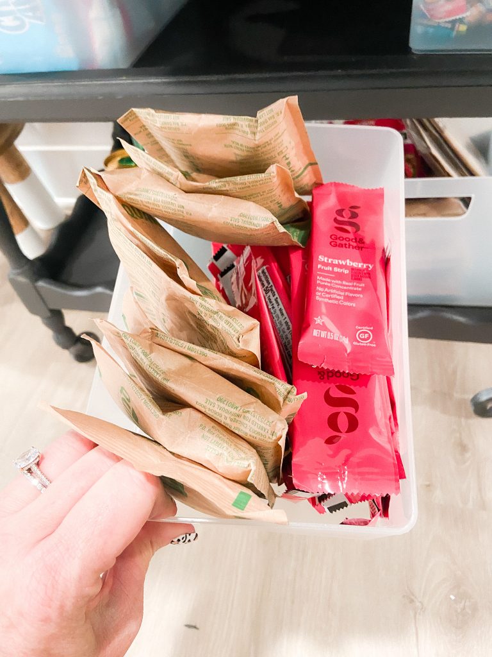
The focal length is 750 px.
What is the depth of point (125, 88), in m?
0.43
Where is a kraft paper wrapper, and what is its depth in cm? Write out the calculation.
Position in the image: (175, 471)
Opposite edges: (51, 407), (285, 523)
Size in pixels = sqrt((285 - 51)**2 + (523 - 407)**2) = 261 px
True size ~ 12.1 cm
Depth = focal length * true size / size in pixels = 750 * 12.1 / 261 = 34.8 cm
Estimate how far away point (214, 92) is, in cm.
42.5
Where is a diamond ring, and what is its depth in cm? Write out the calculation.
Position in the image: (32, 468)
Opposite edges: (24, 452), (44, 491)
Size in pixels = sqrt((44 - 24)**2 + (491 - 452)**2) = 44 px
True size ~ 2.2 cm
Depth = focal length * true size / size in pixels = 750 * 2.2 / 44 = 37.5 cm
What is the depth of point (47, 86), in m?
0.45
